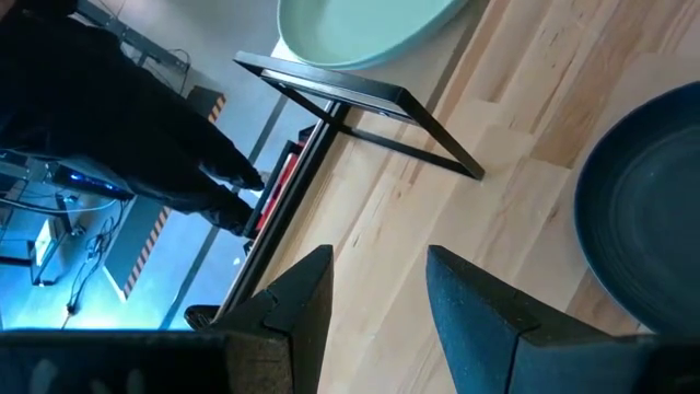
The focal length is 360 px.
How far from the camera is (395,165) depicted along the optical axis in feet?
1.37

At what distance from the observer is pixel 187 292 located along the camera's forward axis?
2022 mm

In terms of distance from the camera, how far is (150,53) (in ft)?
8.89

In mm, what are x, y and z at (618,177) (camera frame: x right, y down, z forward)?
(213, -17, 280)

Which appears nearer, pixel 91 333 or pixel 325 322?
pixel 91 333

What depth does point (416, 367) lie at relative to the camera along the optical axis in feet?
1.11

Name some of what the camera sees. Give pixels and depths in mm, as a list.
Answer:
- dark teal plate [656, 220]: 264 mm

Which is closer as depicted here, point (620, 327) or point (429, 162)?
point (620, 327)

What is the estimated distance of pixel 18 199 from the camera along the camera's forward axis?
10.303ft

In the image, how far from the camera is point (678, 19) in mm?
301

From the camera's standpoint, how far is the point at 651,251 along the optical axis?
0.26 metres

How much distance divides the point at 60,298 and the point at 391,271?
3.62 m

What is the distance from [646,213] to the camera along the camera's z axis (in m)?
0.27

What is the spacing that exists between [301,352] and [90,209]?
3.82 metres

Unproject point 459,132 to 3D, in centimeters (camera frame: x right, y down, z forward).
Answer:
(11.7, -7.2, 38.3)

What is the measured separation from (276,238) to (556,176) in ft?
1.11

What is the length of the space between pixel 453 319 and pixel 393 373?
30.0 centimetres

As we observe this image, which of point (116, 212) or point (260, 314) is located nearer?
point (260, 314)
